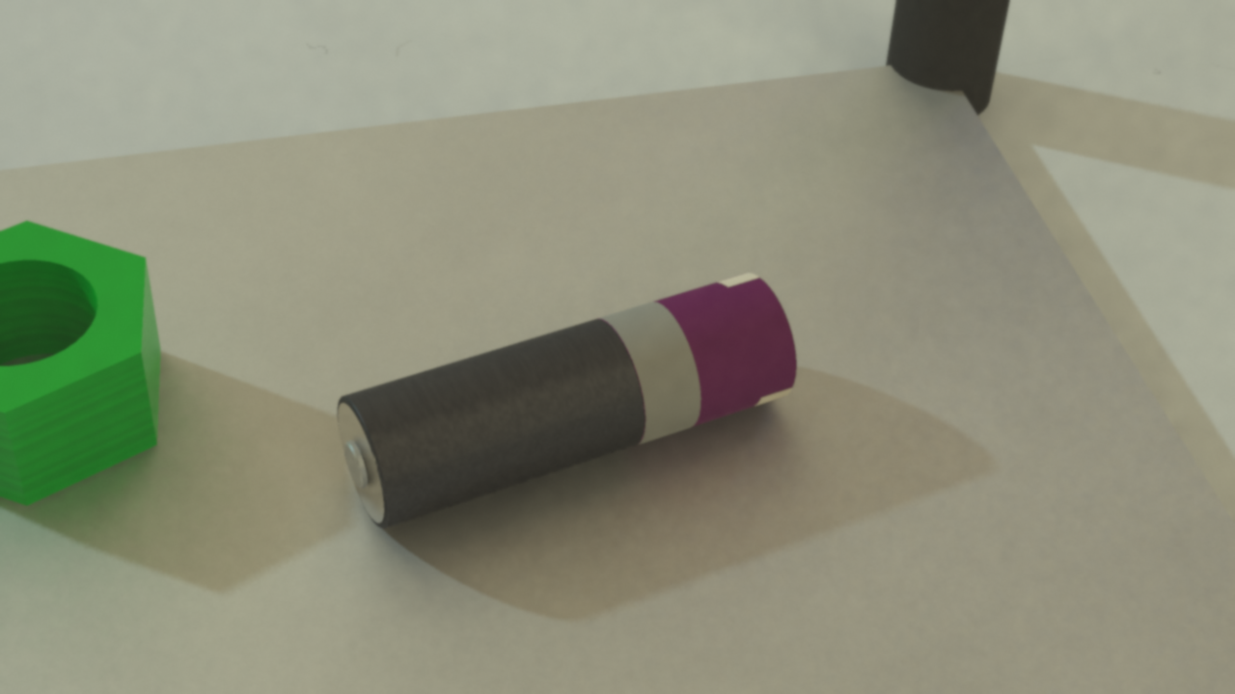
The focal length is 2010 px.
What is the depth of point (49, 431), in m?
0.300
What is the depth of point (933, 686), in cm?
28.8
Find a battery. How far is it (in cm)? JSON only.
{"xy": [564, 398], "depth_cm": 30.2}
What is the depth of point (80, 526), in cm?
30.4
